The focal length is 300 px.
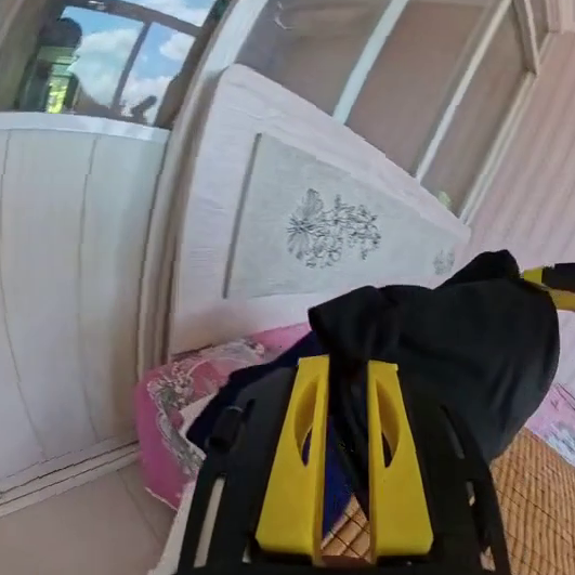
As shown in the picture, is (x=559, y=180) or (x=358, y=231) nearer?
(x=358, y=231)

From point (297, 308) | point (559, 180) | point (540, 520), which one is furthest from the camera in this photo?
point (559, 180)

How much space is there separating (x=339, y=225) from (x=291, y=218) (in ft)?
0.658

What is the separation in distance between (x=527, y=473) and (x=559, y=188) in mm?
2106

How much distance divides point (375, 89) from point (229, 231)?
0.816 m

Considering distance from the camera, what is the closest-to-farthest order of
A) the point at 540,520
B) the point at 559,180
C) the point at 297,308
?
the point at 540,520 → the point at 297,308 → the point at 559,180

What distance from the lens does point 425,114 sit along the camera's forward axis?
1.238m

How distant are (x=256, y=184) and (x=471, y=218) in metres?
2.012

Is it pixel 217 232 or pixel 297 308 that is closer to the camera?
pixel 217 232

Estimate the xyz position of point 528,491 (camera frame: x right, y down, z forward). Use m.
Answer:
(0.620, 0.511, 0.497)

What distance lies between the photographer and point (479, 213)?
202.6 centimetres

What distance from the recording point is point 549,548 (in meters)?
0.321

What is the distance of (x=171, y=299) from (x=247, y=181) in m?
0.310

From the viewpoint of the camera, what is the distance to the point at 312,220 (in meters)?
0.860

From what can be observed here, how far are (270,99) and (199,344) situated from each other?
607 mm

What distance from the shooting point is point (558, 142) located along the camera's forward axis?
1.592 m

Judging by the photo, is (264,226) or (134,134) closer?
(134,134)

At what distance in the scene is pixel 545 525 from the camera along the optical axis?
1.262 feet

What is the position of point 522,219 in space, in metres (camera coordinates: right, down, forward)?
(1.667, -0.602, 1.808)

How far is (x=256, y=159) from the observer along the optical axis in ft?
2.200

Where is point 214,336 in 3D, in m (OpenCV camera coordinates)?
(-0.197, 0.124, 0.812)

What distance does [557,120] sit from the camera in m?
1.577

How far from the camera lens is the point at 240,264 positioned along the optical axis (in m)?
0.770
